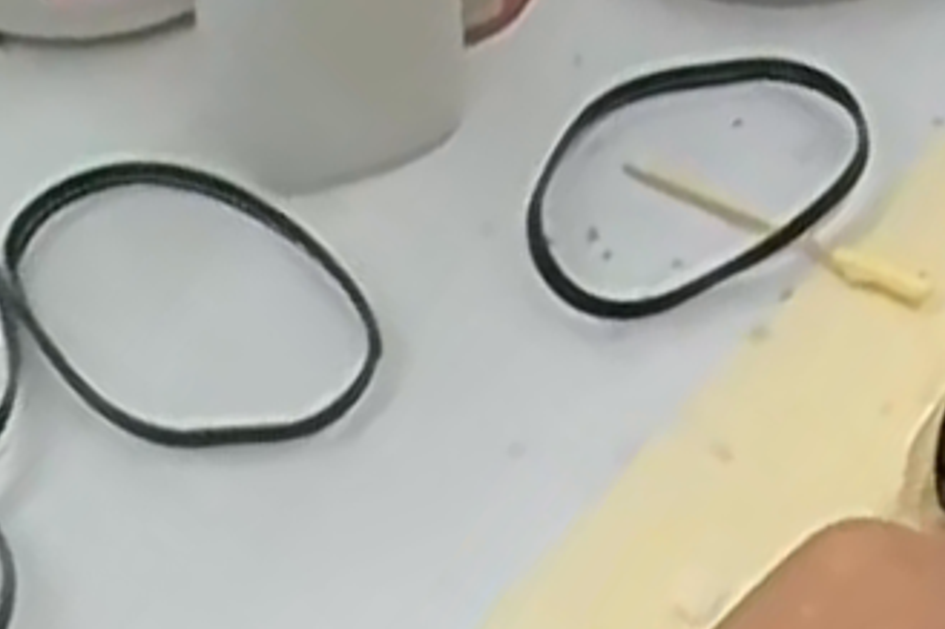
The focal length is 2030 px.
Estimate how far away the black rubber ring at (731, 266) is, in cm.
35.9
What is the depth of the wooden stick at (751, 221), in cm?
35.3
